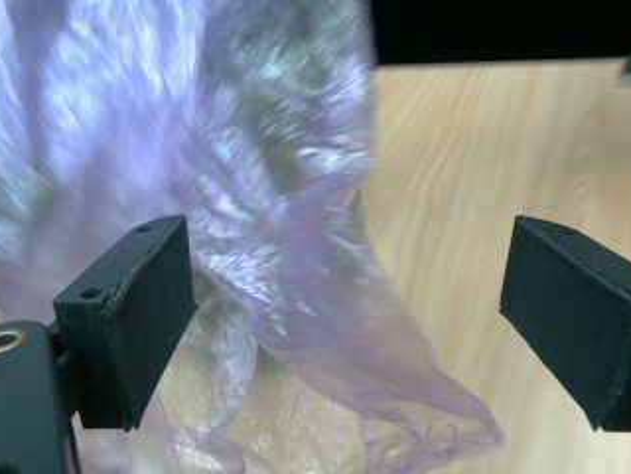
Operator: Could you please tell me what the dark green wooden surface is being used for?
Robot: The wooden surface is light tan, not green.
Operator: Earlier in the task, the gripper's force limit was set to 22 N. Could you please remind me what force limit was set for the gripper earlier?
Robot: The gripper's force limit was set to 22 N.
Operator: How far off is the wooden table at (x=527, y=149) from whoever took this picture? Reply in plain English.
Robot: From where the picture was taken, the wooden table at (x=527, y=149) is about 40.2 centimetres away.
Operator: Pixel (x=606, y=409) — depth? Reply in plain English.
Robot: In this image, the depth of pixel (x=606, y=409) is roughly 7.4 centimetres.
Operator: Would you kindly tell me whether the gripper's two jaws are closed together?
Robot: No, they are apart.
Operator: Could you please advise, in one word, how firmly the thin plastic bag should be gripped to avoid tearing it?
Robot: Gently
